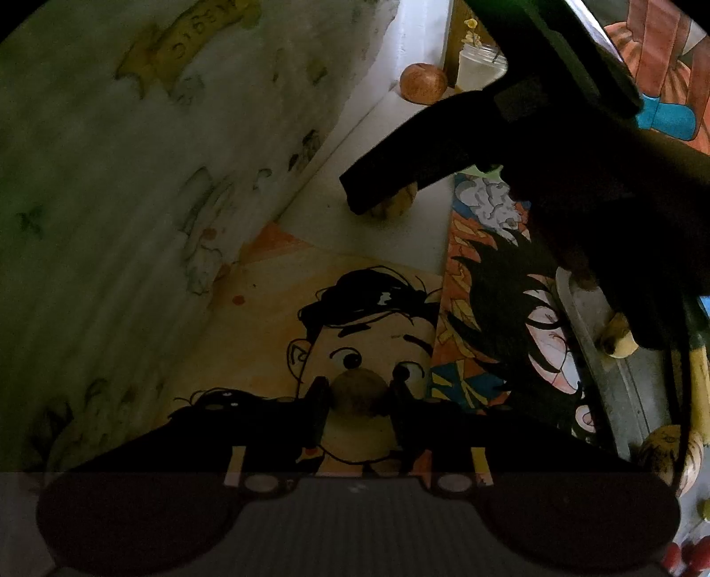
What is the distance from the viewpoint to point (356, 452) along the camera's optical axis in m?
0.154

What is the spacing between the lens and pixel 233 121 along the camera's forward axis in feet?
0.366

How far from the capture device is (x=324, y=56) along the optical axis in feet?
0.536

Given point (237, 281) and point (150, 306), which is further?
point (237, 281)

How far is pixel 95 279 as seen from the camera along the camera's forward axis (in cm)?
7.5

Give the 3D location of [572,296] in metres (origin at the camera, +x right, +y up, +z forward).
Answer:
(0.163, 0.008, 0.211)

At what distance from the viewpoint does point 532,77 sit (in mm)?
89

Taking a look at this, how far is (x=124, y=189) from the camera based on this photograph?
75mm

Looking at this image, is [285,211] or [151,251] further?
[285,211]

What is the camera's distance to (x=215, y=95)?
0.306ft

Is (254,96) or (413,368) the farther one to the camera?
(413,368)

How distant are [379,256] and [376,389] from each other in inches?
4.18

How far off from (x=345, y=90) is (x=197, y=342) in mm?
201

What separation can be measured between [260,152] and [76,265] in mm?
109

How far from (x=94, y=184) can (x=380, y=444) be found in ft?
0.528

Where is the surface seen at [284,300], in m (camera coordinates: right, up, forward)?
(-0.045, 0.004, 0.197)

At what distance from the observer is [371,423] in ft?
0.530
